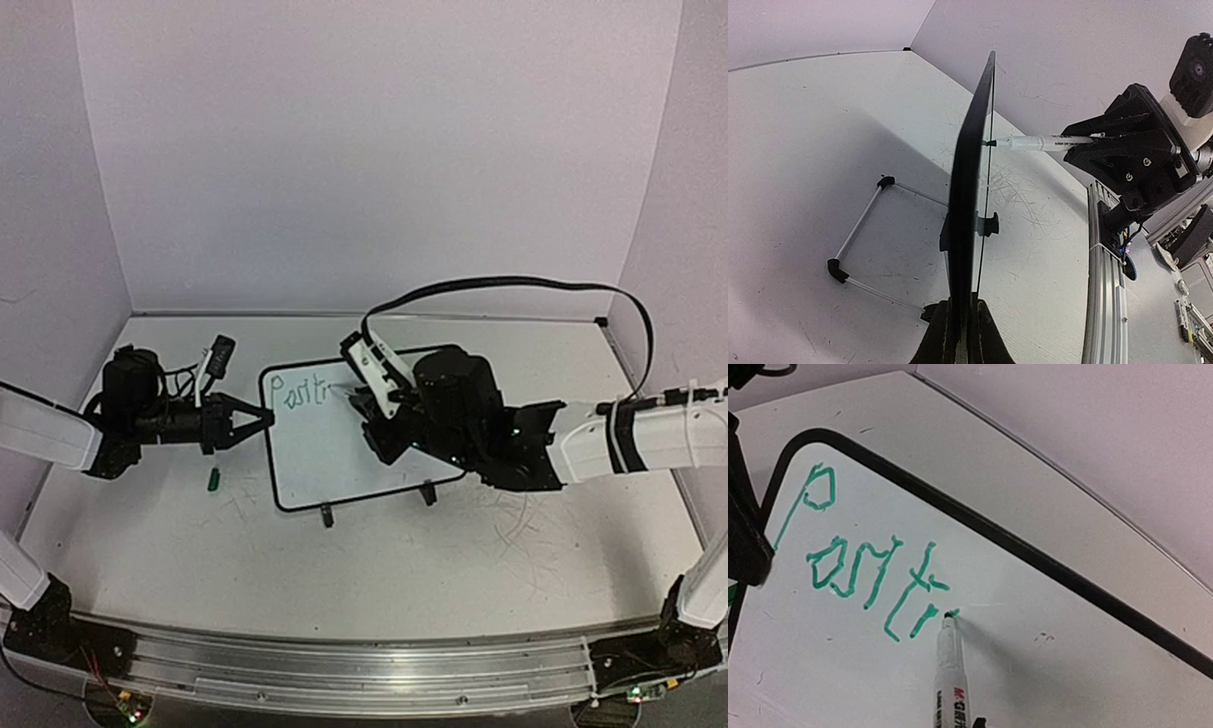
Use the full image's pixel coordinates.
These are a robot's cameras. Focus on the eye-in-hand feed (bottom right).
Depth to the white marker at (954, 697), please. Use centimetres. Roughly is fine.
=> roughly 10 centimetres
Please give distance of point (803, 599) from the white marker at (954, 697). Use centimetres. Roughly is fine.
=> roughly 9 centimetres
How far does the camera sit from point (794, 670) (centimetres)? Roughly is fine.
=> roughly 17 centimetres
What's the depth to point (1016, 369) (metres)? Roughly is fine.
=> roughly 0.61 metres
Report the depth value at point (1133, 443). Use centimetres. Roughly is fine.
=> roughly 53 centimetres
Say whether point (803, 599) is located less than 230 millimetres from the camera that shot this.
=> yes
